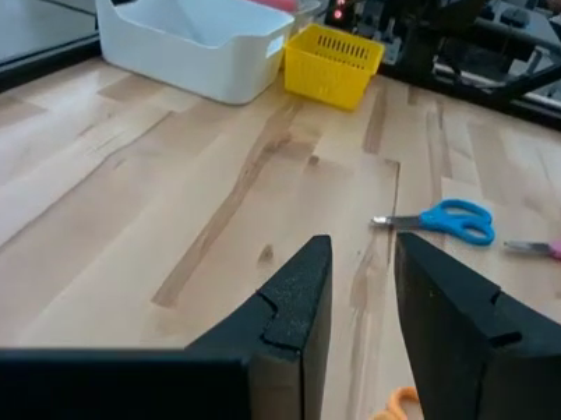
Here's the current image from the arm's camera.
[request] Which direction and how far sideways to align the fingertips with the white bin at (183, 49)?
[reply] left: 6.1in
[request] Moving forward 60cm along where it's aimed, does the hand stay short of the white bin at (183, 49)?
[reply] no
